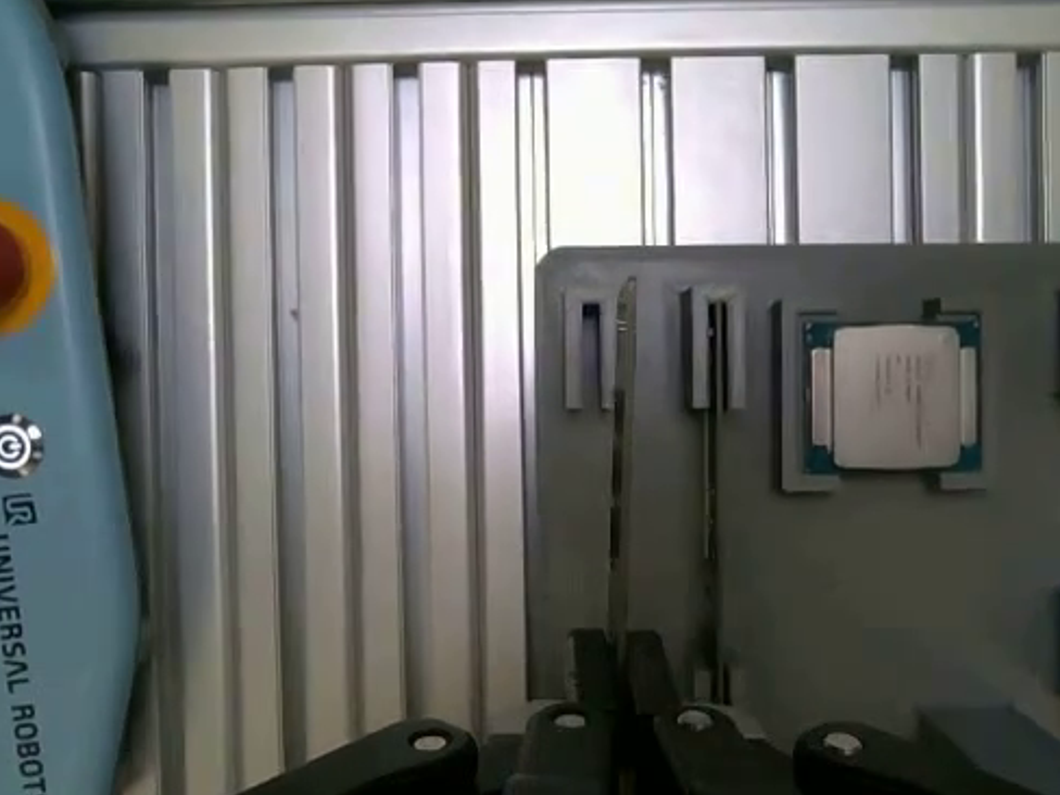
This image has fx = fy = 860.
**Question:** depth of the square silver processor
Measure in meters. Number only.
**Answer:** 0.251

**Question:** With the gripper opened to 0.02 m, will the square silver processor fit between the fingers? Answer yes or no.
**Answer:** no

